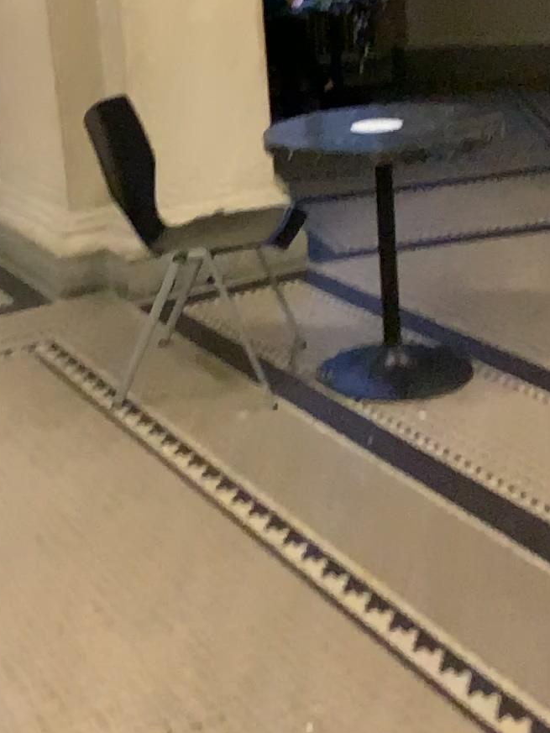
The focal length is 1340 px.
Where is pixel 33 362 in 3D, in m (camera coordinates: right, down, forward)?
(-0.73, -0.01, 4.04)

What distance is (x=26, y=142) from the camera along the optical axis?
4825mm

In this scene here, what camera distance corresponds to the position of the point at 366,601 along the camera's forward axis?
2.68 meters

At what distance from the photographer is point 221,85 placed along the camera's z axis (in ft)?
15.3

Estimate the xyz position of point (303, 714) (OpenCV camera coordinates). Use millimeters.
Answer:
(46, 584, 2363)

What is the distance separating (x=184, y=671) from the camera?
2.50m

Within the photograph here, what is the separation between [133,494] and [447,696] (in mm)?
1037

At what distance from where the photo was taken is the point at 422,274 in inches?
180

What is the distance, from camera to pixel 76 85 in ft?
15.3

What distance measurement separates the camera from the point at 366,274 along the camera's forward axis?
4.60 m

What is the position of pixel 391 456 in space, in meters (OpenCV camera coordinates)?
(0.28, 0.21, 3.27)

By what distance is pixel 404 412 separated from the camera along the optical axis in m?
3.51

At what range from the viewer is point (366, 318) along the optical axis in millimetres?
4206
